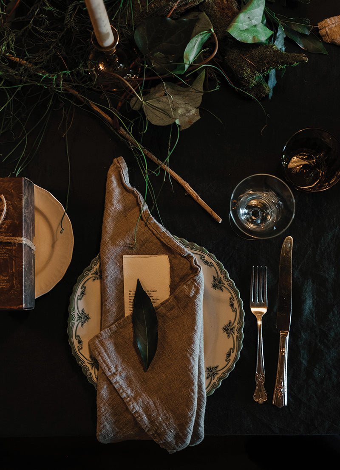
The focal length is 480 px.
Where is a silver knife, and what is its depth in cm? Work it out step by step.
Location: (284, 319)
Edge pixels: (279, 407), (288, 236)
Size in the image = √((288 − 279)² + (407 − 236)²) = 171 px
Physical size ≈ 24.2 cm
Distance = focal length × physical size ÷ size in the image = 480 × 24.2 ÷ 171 = 67.9 cm
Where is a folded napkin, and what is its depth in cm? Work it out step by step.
Location: (179, 331)
Edge pixels: (120, 158), (162, 447)
Size in the image = √((162 − 120)² + (447 − 158)²) = 292 px
Physical size ≈ 39.6 cm
Distance = focal length × physical size ÷ size in the image = 480 × 39.6 ÷ 292 = 65.1 cm
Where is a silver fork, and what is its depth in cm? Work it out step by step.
Location: (259, 313)
Edge pixels: (258, 266), (260, 402)
Size in the image = √((260 − 258)² + (402 − 266)²) = 136 px
Physical size ≈ 19.3 cm
Distance = focal length × physical size ÷ size in the image = 480 × 19.3 ÷ 136 = 68.1 cm
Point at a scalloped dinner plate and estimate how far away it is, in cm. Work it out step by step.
Location: (213, 313)
Edge pixels: (69, 314), (242, 320)
Size in the image = √((242 − 69)² + (320 − 314)²) = 173 px
Physical size ≈ 24.3 cm
Distance = focal length × physical size ÷ size in the image = 480 × 24.3 ÷ 173 = 67.4 cm
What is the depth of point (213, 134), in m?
0.697
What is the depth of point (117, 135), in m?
0.691
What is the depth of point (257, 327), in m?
0.675
